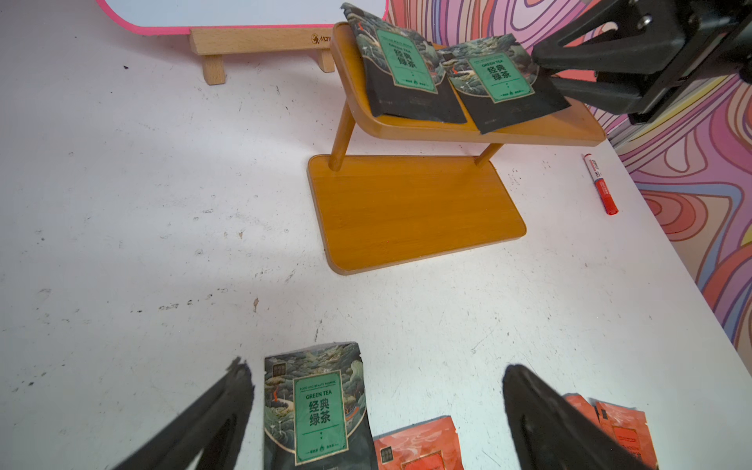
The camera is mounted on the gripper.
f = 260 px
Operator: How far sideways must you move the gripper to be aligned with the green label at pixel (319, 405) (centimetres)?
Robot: Close to 4.5 cm to the left.
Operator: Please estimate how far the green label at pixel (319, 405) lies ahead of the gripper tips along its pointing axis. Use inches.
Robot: 2.4 in.
